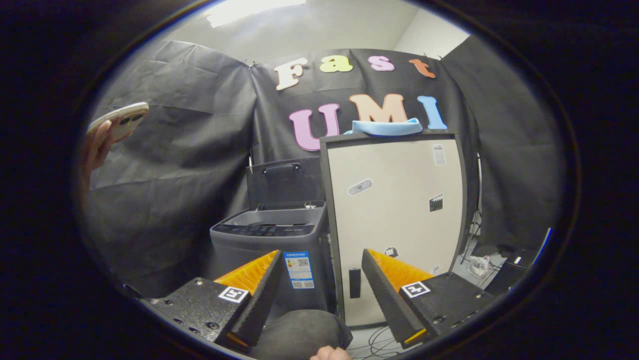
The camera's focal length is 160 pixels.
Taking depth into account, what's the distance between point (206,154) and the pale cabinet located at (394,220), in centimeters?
Just about 77.8 cm.
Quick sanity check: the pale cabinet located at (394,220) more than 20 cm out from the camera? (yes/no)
yes
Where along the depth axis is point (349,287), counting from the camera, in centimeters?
Point (349,287) sits about 35.5 cm away.
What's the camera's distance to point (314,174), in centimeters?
Maybe 64.6 cm.
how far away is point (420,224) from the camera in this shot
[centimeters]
Estimated at 32.8 cm.
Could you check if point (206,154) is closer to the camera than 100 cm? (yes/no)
yes
